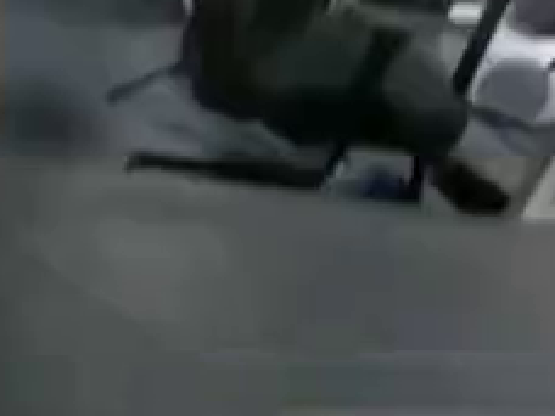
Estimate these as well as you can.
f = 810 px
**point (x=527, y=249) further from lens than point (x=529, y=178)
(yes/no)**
No.

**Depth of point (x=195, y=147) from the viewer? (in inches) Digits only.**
90.6

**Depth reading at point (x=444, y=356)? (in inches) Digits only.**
15.4

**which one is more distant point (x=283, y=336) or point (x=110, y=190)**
point (x=110, y=190)

